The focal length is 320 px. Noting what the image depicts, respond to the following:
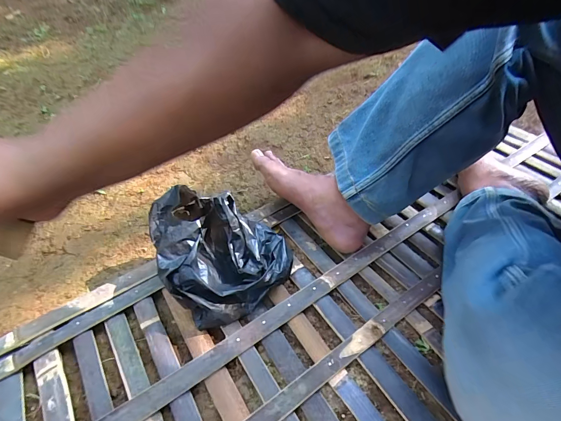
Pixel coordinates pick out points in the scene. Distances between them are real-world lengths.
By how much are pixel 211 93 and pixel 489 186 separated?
49.9 centimetres

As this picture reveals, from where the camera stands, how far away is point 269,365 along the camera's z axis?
42.7 centimetres

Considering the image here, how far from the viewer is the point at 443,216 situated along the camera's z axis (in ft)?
1.920

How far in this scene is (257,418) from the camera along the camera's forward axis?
1.225 ft

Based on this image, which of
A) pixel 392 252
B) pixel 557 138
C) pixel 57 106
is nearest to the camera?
pixel 557 138

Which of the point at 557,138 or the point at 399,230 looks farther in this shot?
the point at 399,230

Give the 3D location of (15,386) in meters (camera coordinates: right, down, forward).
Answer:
(-0.349, 0.233, 0.424)

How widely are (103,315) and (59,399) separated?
10.8 centimetres

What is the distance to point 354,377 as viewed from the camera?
418 millimetres

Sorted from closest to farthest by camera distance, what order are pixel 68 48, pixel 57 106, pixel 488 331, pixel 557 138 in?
pixel 488 331 → pixel 557 138 → pixel 57 106 → pixel 68 48

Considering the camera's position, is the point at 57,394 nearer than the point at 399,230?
Yes

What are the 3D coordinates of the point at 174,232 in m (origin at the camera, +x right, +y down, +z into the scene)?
(-0.144, 0.030, 0.437)

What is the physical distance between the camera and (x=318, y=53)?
0.241 metres

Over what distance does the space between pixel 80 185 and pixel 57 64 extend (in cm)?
123.8

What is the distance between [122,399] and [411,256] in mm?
472

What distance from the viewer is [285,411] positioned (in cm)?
37.7

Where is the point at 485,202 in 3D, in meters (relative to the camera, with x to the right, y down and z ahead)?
(0.321, -0.013, 0.503)

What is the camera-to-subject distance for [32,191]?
0.222 metres

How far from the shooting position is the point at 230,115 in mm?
254

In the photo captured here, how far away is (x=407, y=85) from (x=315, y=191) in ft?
0.645

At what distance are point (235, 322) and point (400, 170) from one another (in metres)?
0.312

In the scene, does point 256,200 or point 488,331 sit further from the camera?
point 256,200

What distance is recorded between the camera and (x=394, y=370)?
0.420 meters
